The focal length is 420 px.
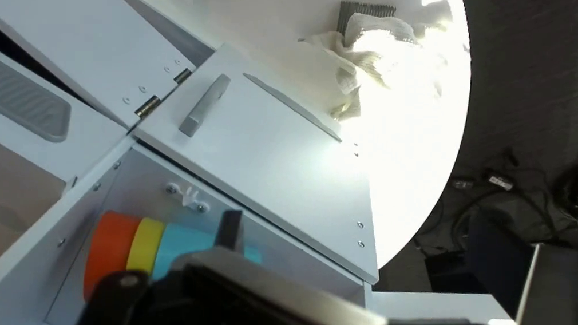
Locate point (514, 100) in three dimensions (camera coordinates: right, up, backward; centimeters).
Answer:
(74.2, 20.3, -140.8)

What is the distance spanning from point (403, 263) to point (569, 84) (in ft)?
2.901

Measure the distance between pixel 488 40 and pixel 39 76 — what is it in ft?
4.325

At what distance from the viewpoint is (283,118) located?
532 millimetres

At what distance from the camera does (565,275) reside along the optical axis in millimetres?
98

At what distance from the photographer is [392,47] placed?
1.931ft

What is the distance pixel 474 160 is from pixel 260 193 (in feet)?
4.399

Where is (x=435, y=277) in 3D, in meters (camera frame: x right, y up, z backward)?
(0.574, -0.452, -1.653)

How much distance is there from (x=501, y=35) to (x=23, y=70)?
4.418 ft

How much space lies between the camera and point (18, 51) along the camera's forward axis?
327mm

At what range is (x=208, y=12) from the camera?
650 mm

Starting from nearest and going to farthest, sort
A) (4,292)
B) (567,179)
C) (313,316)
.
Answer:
1. (313,316)
2. (4,292)
3. (567,179)

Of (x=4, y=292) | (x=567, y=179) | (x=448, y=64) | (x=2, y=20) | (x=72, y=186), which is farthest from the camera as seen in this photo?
(x=567, y=179)

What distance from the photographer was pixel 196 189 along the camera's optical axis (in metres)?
0.355

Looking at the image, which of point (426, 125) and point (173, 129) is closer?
point (173, 129)

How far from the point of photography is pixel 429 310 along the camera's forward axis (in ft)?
1.185

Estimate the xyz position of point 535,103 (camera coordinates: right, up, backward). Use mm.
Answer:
(809, 193, -1405)

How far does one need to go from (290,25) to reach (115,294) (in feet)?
1.971

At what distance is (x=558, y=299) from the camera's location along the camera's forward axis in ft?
0.292

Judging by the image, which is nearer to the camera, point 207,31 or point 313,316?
point 313,316

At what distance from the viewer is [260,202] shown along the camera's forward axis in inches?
14.33

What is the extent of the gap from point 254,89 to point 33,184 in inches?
12.75

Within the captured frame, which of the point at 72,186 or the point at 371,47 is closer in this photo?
the point at 72,186
